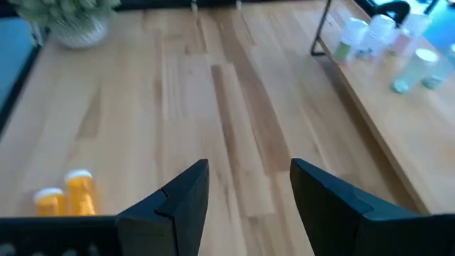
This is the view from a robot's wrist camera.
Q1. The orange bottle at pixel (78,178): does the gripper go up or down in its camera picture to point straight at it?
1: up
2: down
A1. 2

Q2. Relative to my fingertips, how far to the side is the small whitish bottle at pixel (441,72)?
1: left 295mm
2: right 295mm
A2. 2

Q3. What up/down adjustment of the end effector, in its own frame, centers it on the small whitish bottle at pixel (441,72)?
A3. Up 16mm

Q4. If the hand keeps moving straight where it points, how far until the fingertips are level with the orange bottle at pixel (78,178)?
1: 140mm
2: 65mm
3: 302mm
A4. 1

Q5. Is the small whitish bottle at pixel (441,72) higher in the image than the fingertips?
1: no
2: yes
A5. 2

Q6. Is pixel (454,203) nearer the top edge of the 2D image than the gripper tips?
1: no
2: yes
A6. 1

